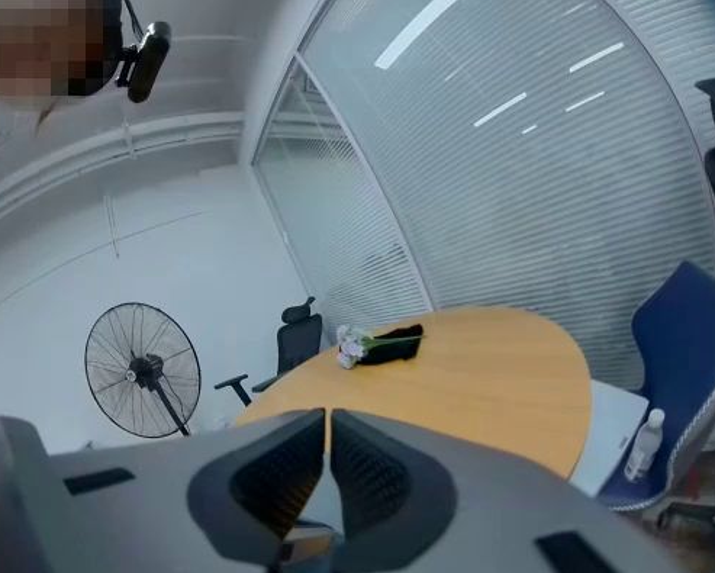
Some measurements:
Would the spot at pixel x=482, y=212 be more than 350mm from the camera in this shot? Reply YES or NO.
YES
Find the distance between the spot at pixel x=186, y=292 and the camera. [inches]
56.7in
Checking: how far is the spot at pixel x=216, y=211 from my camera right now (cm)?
171.7cm
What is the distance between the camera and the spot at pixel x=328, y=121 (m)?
1.025m
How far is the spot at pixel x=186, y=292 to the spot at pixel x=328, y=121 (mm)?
1604mm
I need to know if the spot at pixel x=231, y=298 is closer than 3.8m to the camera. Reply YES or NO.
YES
